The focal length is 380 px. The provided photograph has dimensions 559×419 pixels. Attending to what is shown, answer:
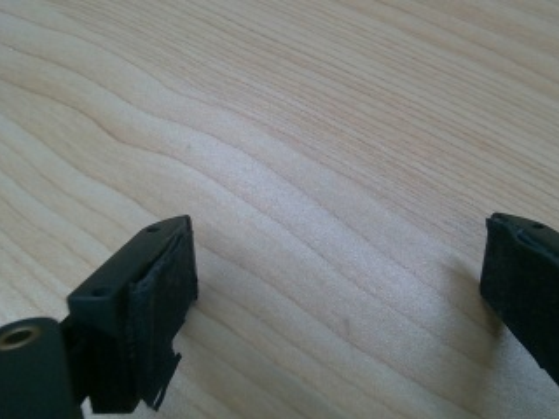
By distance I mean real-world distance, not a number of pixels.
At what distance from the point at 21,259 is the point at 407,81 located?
0.452ft

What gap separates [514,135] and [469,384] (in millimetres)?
84

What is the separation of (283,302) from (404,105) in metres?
0.082

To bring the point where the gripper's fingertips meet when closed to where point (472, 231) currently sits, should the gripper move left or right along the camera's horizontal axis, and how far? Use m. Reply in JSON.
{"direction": "right", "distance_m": 0.040}

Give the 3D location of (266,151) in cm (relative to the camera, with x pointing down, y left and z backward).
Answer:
(-1.9, 0.4, -12.6)

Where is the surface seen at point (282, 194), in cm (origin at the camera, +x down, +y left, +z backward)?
(-0.5, -0.1, -11.7)

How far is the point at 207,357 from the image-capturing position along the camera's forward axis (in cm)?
9.6

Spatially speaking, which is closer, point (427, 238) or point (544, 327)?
point (544, 327)

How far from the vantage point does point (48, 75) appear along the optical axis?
0.148 meters

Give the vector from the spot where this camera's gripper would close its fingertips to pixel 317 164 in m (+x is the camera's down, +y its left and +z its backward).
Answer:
(-0.021, 0.005, -0.011)

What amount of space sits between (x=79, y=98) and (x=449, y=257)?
0.136m

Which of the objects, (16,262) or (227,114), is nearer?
(16,262)

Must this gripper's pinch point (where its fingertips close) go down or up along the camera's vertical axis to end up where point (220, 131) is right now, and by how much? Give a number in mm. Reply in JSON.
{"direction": "up", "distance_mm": 33}

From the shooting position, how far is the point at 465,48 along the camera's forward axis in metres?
0.146

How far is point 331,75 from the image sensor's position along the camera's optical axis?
142 millimetres

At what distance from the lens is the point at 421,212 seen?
0.112m

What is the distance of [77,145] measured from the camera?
0.428 ft

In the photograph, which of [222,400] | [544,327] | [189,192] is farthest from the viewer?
[189,192]

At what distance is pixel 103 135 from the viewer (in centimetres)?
13.2

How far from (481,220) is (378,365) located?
0.176 feet

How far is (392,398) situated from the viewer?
89 millimetres

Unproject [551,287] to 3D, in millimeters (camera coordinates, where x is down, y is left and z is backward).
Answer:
(14, -48, -63)

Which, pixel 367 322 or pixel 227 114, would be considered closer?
pixel 367 322

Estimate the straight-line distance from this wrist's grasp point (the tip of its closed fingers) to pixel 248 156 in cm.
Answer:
3.8

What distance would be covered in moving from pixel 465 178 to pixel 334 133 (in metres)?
0.045

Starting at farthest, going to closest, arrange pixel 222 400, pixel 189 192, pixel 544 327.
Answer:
pixel 189 192
pixel 222 400
pixel 544 327

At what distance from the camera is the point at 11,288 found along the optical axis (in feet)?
0.351
